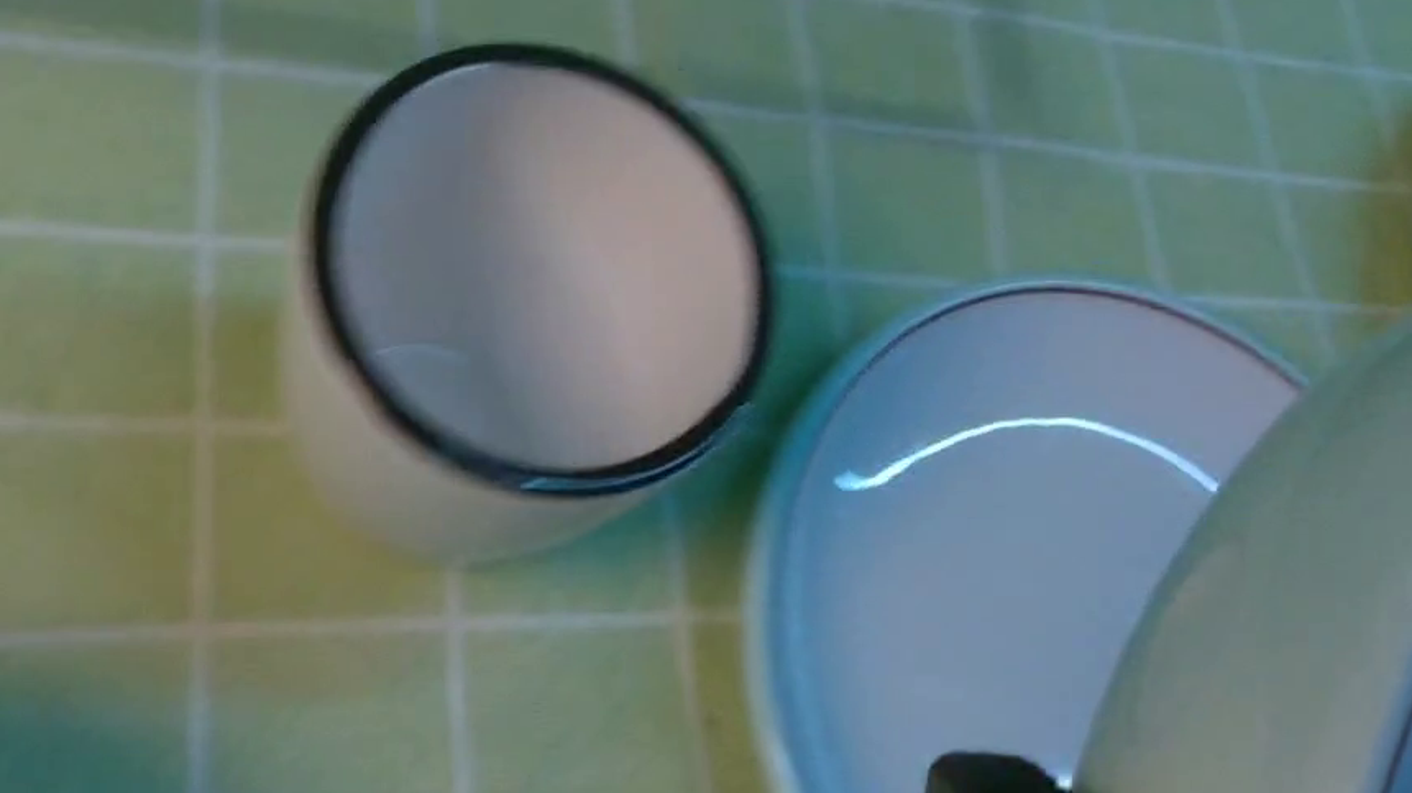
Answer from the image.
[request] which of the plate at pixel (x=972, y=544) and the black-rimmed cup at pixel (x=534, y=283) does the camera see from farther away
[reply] the plate
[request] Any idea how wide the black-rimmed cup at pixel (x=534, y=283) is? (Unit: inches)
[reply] approx. 2.8 inches
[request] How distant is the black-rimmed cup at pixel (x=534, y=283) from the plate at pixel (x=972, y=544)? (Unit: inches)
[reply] approx. 4.7 inches
